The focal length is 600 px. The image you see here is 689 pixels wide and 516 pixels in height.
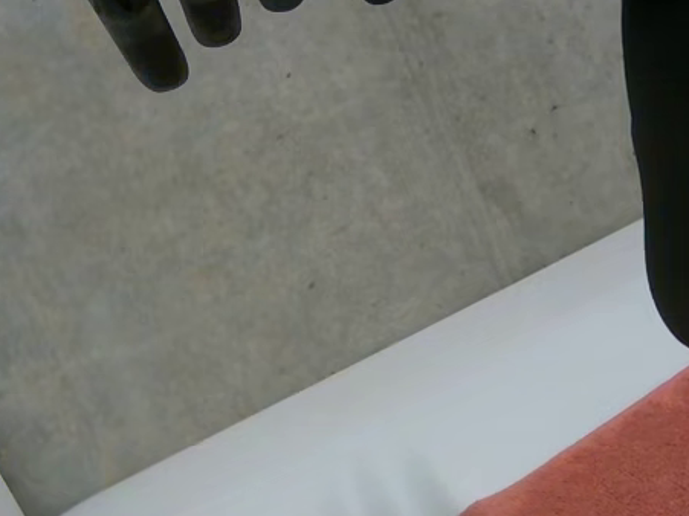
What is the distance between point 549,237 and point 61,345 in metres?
0.546

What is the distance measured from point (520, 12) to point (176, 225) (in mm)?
454

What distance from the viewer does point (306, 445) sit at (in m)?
0.524

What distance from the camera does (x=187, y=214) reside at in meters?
0.647

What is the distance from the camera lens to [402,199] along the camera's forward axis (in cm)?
67.2

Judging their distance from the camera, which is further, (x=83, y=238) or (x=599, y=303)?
(x=83, y=238)

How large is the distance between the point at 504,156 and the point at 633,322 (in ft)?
0.961

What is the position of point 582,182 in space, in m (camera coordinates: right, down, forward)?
(0.286, -0.091, 0.694)

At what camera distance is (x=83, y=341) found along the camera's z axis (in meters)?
0.647

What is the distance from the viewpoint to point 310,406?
0.611 m

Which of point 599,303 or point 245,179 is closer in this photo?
point 599,303

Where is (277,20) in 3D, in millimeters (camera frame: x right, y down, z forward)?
(-72, -255, 639)

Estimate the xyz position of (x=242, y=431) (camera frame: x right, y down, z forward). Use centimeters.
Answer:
(-10.3, 17.7, 63.2)

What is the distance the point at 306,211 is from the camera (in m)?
0.661

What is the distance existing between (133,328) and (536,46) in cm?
54.8

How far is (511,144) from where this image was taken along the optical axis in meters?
0.680

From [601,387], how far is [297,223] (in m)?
0.375

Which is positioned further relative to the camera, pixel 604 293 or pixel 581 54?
pixel 581 54

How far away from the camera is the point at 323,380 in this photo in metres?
0.669

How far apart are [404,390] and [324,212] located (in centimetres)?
22.4

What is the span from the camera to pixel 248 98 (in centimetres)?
64.3
